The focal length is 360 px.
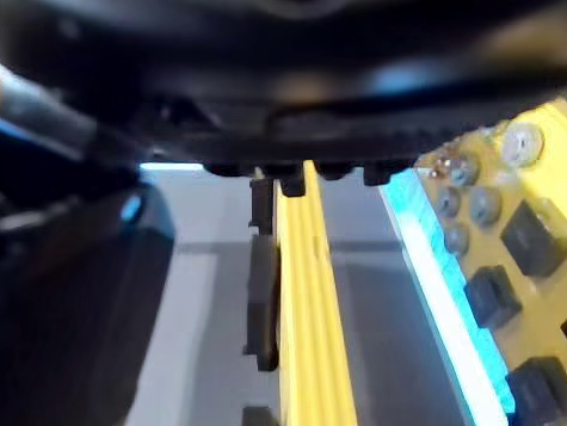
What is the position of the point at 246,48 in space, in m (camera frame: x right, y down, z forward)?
(-0.005, -0.022, 0.050)

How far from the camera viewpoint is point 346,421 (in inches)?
9.71

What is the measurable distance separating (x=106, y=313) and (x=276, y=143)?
4.2 centimetres

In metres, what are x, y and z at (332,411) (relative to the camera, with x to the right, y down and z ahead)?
(0.037, 0.145, 0.251)

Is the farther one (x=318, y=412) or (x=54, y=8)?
(x=318, y=412)

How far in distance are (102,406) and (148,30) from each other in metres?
0.061

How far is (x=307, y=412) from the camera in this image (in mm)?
250

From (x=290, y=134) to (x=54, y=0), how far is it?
0.121ft

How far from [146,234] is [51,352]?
26 millimetres

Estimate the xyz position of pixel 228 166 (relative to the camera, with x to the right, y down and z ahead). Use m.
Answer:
(-0.013, -0.011, 0.091)

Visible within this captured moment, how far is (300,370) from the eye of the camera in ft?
0.887

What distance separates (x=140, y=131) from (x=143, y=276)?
0.027 meters

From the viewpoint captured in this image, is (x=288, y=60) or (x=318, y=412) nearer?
(x=288, y=60)

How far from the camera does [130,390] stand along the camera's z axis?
7.2cm

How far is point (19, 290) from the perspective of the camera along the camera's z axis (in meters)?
0.046

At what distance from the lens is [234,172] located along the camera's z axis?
0.335 ft

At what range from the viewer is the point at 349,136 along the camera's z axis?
63 mm

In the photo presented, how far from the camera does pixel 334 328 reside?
297 millimetres

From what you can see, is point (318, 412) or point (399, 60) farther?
point (318, 412)

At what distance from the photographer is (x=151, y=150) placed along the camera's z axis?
0.224 ft

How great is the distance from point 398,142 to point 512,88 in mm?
18
